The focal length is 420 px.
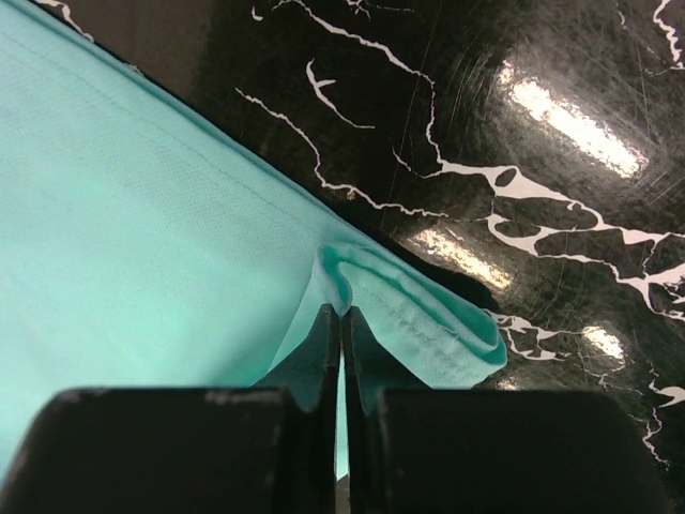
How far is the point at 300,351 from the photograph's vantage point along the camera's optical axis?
0.336ft

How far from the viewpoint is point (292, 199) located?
15.2 centimetres

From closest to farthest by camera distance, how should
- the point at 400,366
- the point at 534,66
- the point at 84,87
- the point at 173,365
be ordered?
the point at 400,366 < the point at 534,66 < the point at 84,87 < the point at 173,365

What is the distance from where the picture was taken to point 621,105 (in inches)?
4.57

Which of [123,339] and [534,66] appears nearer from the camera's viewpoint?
[534,66]

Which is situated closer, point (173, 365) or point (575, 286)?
point (575, 286)

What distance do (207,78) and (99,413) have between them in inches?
4.96

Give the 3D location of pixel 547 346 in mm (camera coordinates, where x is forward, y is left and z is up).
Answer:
(171, -82, -35)

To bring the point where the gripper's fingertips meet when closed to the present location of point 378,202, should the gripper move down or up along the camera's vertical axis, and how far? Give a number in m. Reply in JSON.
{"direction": "up", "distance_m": 0.040}

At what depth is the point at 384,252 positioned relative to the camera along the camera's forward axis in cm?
15.7

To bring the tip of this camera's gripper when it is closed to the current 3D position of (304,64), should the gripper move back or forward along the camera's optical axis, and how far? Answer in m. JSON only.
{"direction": "back", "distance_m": 0.023}

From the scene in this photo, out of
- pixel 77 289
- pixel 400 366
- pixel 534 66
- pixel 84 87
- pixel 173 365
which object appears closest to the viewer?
pixel 400 366

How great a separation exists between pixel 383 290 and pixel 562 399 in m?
0.13

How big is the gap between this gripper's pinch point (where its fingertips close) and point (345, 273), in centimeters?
1.8

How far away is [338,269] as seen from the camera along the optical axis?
0.16 m

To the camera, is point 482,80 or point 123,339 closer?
point 482,80

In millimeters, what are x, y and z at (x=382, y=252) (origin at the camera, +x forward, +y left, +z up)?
(157, -13, 4)

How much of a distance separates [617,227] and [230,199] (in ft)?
0.44

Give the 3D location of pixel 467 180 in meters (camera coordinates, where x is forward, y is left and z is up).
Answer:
(0.137, -0.039, 0.027)

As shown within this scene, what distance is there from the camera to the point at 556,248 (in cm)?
14.5

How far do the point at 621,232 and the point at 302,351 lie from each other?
0.367 feet

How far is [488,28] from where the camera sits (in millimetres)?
112

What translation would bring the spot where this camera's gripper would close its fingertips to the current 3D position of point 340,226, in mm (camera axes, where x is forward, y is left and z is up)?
(6, 0, 32)

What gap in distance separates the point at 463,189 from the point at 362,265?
4.6cm

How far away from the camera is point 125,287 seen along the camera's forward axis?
0.20 m

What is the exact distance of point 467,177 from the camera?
5.38 inches

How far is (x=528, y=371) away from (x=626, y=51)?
0.412 feet
